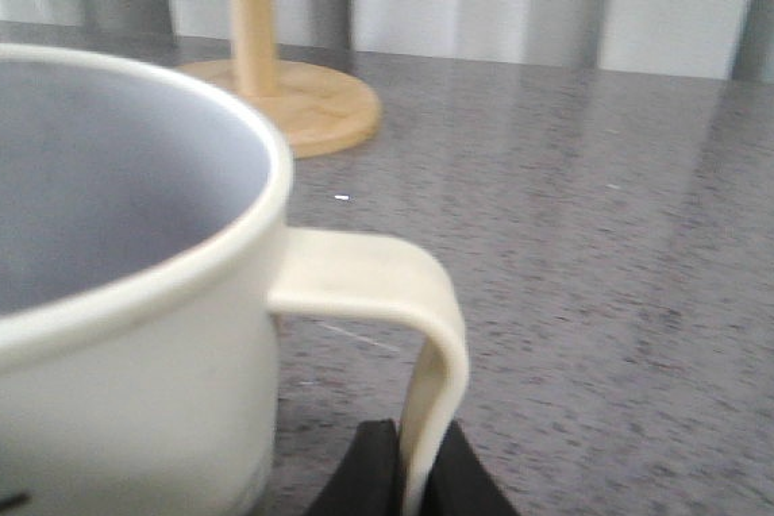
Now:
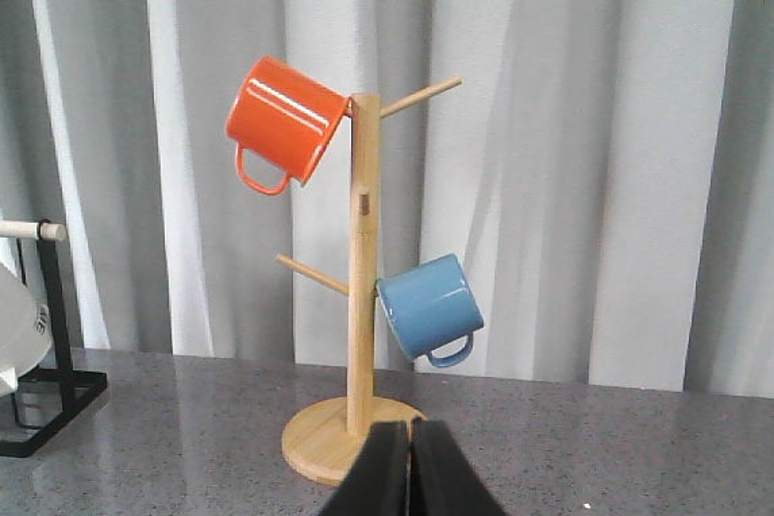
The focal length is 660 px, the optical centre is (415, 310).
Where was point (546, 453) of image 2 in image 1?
[544, 131]
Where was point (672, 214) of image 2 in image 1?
out of view
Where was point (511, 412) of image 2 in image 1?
[492, 91]
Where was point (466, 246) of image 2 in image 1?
out of view
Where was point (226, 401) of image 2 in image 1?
hidden
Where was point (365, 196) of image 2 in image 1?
out of view
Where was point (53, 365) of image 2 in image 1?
out of view
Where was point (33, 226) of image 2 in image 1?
out of view
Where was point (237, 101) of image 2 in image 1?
out of view
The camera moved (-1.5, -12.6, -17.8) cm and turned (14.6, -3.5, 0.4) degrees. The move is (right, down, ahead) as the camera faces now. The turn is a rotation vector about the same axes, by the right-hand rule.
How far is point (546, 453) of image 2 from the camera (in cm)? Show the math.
Same point in image 1: (544, 131)
Lens distortion: small
Corrected for the turn = (544, 131) rotated by (-14.6, 3.5, -0.4) degrees = (581, 301)
Shift in y = 301 − 453 = -152 px
Pixels from centre = 301 − 310 = -9 px
Depth = (focal length × move down − pixels from centre × move ahead) / shift = (660 × (-12.6) − (-9) × (-17.8)) / (-152) = (-8316 − 160.2) / (-152) = -8476.2 / (-152) = 55.8 cm
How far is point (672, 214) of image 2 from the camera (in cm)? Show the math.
Same point in image 1: out of view, so can't triangulate
Estimated depth ≈ 61.1 cm
